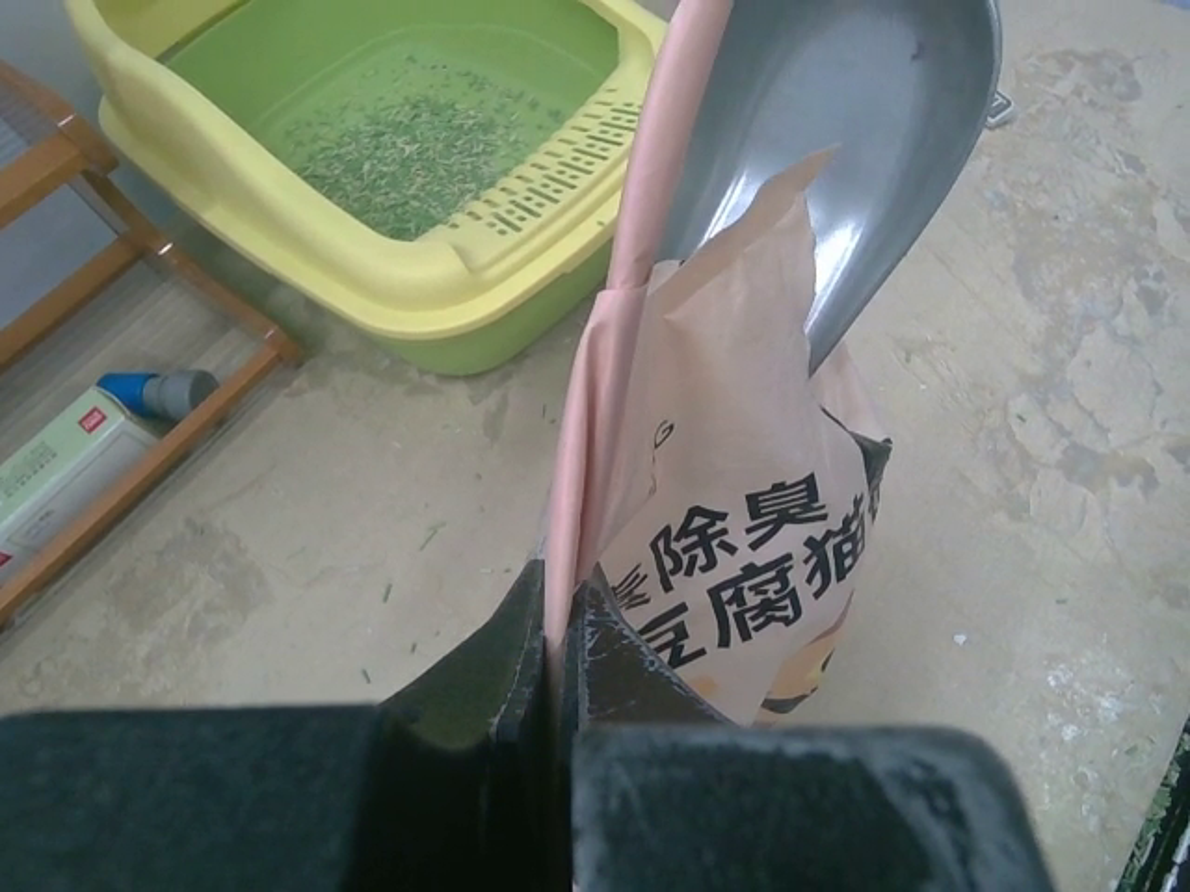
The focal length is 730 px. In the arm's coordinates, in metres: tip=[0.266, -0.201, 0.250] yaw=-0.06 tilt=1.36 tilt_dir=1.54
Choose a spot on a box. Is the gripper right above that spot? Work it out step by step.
Box: pixel (84, 450)
Where the gripper would land: (640, 741)
Gap right in the image: about -0.292 m
Gap up in the image: about 0.143 m
Image right, in the arm's axes = (cos(yaw), sin(yaw)) = (cos(-0.06), sin(-0.06)) = (0.998, -0.060)
Image up, in the arm's axes = (-sin(yaw), cos(yaw)) = (0.060, 0.998)
Move = gap right * image right + gap up * image up = -0.292 * (0.998, -0.060) + 0.143 * (0.060, 0.998) = (-0.283, 0.160) m
New position = tip + move = (0.266, -0.201) + (-0.283, 0.160) = (-0.017, -0.041) m
Distance to move = sqrt((-0.283)^2 + 0.160^2) = 0.325 m
Lined up (within 0.02 m)? 0.325 >= 0.02, so no
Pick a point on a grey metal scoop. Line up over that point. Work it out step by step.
Grey metal scoop: pixel (885, 82)
Where the gripper would land: (640, 741)
Gap right in the image: about 0.086 m
Gap up in the image: about 0.129 m
Image right, in the arm's axes = (cos(yaw), sin(yaw)) = (cos(-0.06), sin(-0.06)) = (0.998, -0.060)
Image up, in the arm's axes = (-sin(yaw), cos(yaw)) = (0.060, 0.998)
Move = gap right * image right + gap up * image up = 0.086 * (0.998, -0.060) + 0.129 * (0.060, 0.998) = (0.094, 0.124) m
New position = tip + move = (0.266, -0.201) + (0.094, 0.124) = (0.360, -0.077) m
Distance to move = sqrt(0.094^2 + 0.124^2) = 0.156 m
Already lined up (within 0.02 m)? 0.156 >= 0.02, so no
